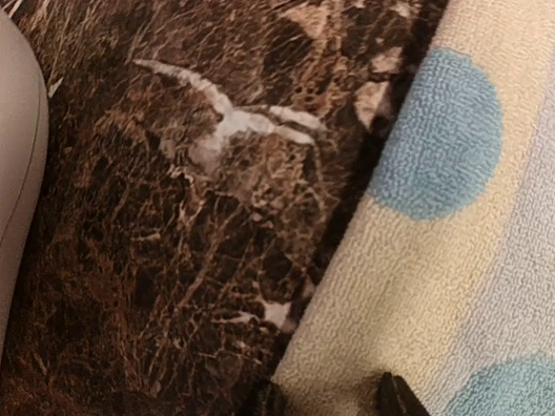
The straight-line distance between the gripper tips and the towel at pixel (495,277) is 5.6cm.
